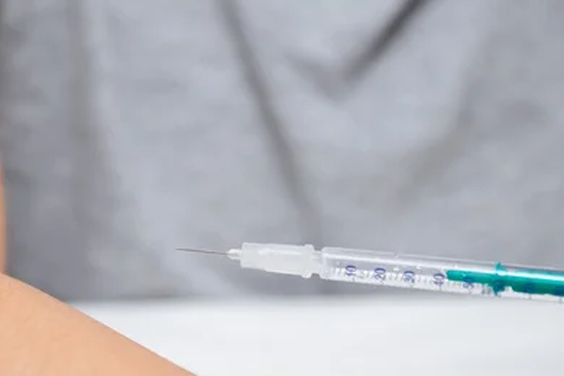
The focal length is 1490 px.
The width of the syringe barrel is 0.6 cm.
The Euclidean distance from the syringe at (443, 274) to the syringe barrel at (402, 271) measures 0.8 cm.
